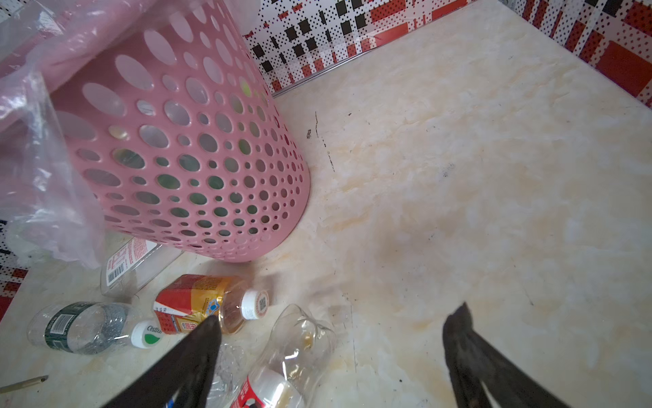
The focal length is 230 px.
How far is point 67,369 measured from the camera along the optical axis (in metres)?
0.349

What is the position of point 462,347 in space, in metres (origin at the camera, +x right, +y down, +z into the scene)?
(0.048, 0.049, 0.082)

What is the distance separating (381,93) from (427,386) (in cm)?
38.7

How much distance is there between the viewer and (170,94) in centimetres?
14.6

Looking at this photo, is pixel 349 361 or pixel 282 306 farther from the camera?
pixel 282 306

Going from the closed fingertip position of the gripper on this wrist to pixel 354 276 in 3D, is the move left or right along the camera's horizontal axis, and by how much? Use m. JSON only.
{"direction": "right", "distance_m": 0.032}

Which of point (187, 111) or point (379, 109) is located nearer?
point (187, 111)

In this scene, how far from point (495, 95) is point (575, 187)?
15.3 centimetres

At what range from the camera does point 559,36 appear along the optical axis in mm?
352

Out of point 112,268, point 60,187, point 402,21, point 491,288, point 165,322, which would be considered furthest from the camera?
point 402,21

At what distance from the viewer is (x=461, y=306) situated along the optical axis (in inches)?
8.85

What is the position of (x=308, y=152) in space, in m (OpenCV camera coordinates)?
(-0.033, -0.079, 0.396)

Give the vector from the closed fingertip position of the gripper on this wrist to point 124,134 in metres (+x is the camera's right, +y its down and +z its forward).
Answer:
(-0.124, -0.088, 0.043)

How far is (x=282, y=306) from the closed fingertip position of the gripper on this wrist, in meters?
0.212

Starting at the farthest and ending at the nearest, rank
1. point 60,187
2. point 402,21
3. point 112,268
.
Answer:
point 402,21, point 112,268, point 60,187

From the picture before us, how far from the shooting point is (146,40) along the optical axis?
126 millimetres

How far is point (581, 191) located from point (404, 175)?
0.178m

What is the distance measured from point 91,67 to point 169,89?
36 millimetres

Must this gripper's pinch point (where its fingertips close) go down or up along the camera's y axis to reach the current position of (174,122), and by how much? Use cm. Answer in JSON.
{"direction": "up", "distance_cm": 10.0}

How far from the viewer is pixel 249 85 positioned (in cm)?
20.5

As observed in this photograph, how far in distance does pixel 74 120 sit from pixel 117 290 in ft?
1.128

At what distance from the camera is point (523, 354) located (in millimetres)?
195

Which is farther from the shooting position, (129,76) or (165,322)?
(165,322)

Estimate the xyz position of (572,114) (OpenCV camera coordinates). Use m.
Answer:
(0.299, -0.099, 0.278)

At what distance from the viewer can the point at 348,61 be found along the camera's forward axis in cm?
48.3

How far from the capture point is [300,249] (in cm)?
31.4

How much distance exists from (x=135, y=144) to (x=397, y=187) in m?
0.273
